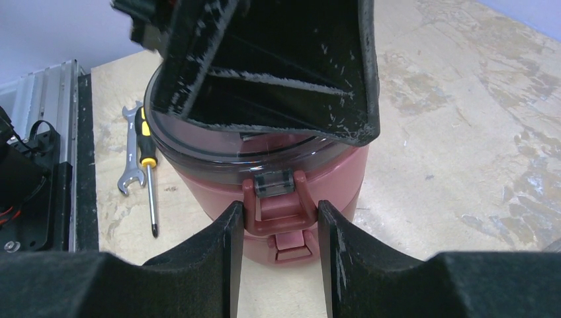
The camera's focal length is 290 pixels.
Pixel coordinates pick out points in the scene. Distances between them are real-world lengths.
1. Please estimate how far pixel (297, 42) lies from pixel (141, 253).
30.7 cm.
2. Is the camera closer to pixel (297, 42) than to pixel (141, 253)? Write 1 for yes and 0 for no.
1
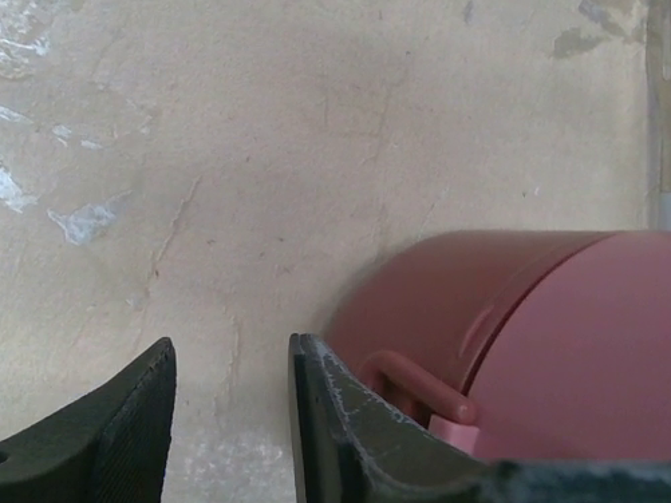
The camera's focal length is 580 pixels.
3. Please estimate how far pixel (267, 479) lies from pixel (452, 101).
18.5 cm.
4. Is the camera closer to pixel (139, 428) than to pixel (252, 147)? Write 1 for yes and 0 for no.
1
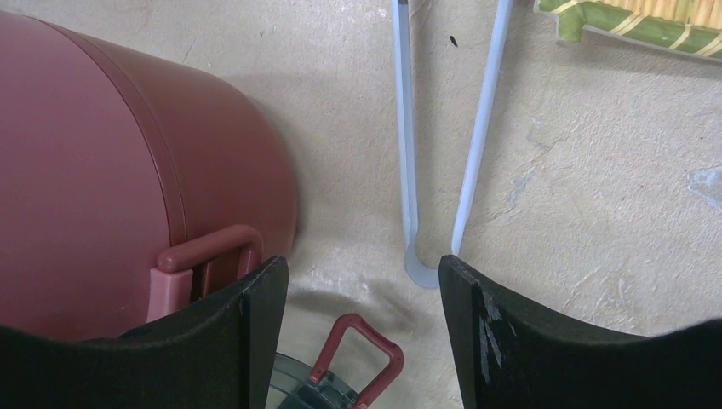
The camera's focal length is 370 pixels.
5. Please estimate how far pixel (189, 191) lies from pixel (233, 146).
3.2 cm.
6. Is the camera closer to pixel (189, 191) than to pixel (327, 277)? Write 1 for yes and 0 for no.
1
